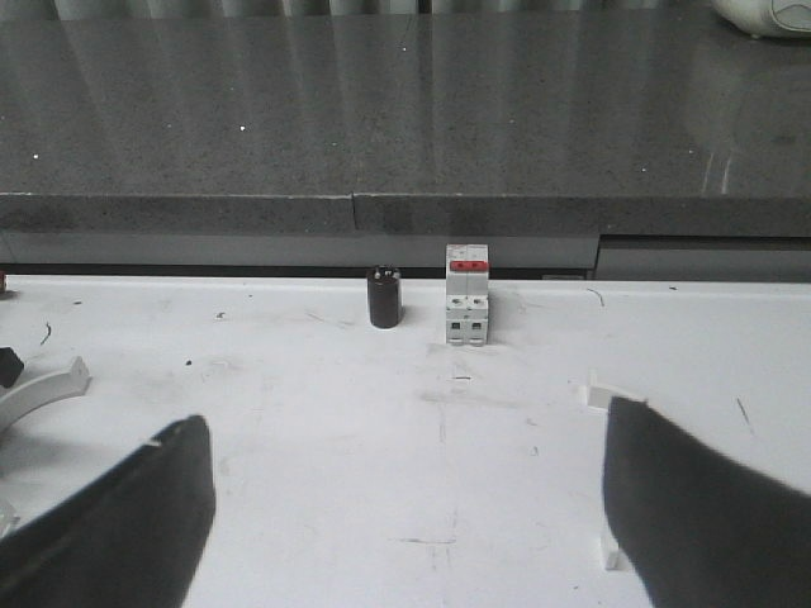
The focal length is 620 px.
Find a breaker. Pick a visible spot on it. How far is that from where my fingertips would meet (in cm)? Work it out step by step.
Where the fingertips would meet: pixel (417, 460), depth ≈ 11.7 cm
Breaker: pixel (466, 294), depth ≈ 53.1 cm
Forward = object depth - fingertip depth = 53.1 - 11.7 = 41.4 cm
Right of the fingertips ≈ 5.3 cm
Down from the fingertips ≈ -2.8 cm
Straight-line distance = √(forward² + right² + down²) = √(41.4² + 5.3² + (-2.8)²) = 41.8 cm
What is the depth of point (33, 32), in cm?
101.5
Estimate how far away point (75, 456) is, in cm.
46.4
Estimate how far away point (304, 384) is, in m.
0.52
